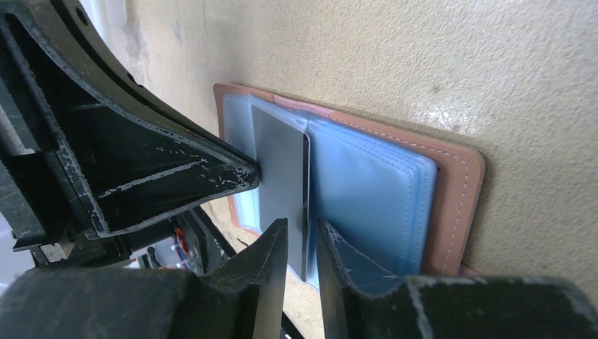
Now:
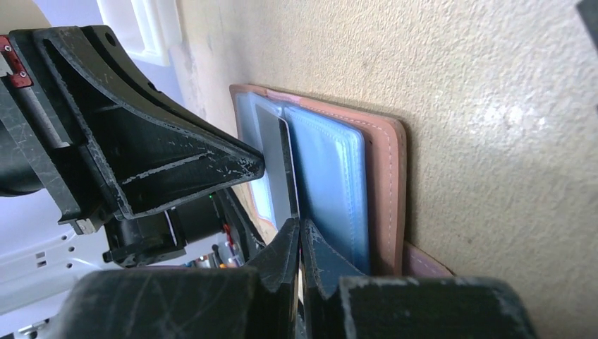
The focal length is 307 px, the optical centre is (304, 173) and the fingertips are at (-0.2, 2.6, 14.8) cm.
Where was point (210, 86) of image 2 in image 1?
[170, 78]
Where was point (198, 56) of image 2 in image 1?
[153, 43]
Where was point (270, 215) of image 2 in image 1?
[256, 224]
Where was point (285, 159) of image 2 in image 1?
[304, 172]
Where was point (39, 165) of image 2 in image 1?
out of view
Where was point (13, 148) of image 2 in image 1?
out of view
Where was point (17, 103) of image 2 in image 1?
out of view
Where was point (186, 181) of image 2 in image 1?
[173, 192]
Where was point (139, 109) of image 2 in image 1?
[128, 109]
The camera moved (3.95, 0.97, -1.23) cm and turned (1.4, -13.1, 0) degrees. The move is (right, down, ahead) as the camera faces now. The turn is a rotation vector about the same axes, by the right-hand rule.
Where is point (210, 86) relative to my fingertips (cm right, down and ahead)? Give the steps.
In image 1: (170, 78)
Lens distortion: small
Without the rotation = (170, 78) rotated by (-1.4, 13.1, 0) degrees = (248, 92)
Disparity in x = 248 - 210 = 38 px
Pixels from centre = 248 - 304 = -56 px
Depth = (focal length * move right - pixels from centre * move ahead) / disparity = (307 * 3.95 - (-56) * (-1.23)) / 38 = (1212.65 - 68.88) / 38 = 1143.77 / 38 = 30.1 cm
Right of the camera: about -9.3 cm
Down from the camera: about -8.6 cm
Offset = (right, down, depth) - fingertips = (-9.3, -8.6, 30.1) - (-0.2, 2.6, 14.8) = (-9.1, -11.2, 15.3) cm
Between the fingers? no
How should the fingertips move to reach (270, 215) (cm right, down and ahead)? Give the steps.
In image 1: (256, 224)
Lens distortion: small
Without the rotation = (256, 224) rotated by (-1.4, 13.1, 0) degrees = (327, 231)
Disparity in x = 327 - 270 = 57 px
Pixels from centre = 327 - 304 = 23 px
Depth = (focal length * move right - pixels from centre * move ahead) / disparity = (307 * 3.95 - 23 * (-1.23)) / 57 = (1212.65 - (-28.29)) / 57 = 1240.94 / 57 = 21.8 cm
Right of the camera = (x - centre x) * depth / focal length = (270 - 304) * 21.8 / 307 = -2.4 cm
Down from the camera = (y - centre y) * depth / focal length = (215 - 173) * 21.8 / 307 = 3.0 cm
Offset = (right, down, depth) - fingertips = (-2.4, 3.0, 21.8) - (-0.2, 2.6, 14.8) = (-2.2, 0.4, 7.0) cm
Between the fingers? no
